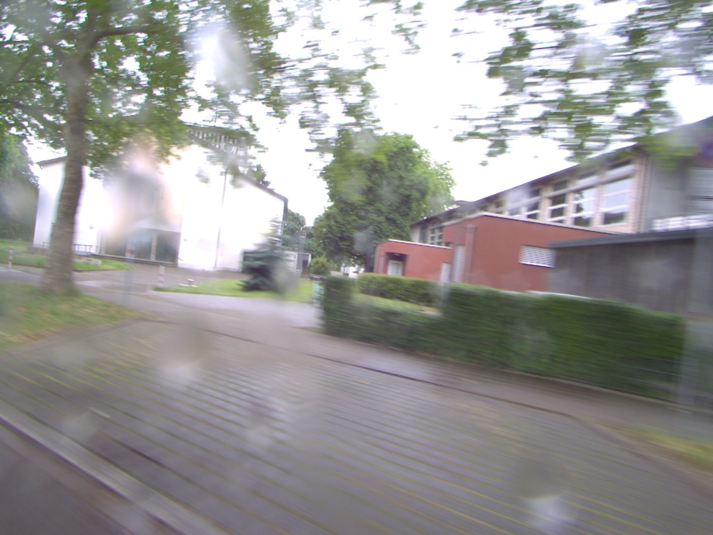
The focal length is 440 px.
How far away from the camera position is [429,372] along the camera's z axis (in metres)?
9.17

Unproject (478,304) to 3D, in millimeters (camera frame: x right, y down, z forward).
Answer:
(2413, 717, 8835)

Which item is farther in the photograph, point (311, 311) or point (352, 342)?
point (311, 311)

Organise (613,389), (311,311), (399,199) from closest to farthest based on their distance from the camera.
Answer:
1. (613,389)
2. (311,311)
3. (399,199)

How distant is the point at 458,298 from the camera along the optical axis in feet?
29.7

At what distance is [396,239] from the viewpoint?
40.9 m

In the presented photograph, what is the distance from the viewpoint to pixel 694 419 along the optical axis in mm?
6409

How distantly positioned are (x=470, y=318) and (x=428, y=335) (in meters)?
0.96

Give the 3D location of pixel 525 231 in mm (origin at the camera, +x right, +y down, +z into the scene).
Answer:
(6743, -1393, 17964)

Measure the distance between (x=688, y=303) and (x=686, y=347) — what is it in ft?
6.54

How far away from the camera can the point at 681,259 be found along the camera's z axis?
29.9 ft

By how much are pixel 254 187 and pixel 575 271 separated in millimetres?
46816

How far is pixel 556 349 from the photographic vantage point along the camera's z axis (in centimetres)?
812

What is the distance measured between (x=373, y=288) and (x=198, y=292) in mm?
10181

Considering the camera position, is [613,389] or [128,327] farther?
[128,327]

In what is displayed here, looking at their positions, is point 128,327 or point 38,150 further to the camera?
point 38,150

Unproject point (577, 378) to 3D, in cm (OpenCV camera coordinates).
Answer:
(397, 192, 806)

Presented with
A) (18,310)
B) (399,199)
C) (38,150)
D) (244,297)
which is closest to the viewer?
(18,310)

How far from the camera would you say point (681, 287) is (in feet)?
29.5

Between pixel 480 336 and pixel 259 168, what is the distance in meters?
7.96

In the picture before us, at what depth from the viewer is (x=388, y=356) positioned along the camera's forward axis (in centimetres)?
889

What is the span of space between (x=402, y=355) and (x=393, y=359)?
2.84 feet

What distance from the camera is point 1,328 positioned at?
21.4ft
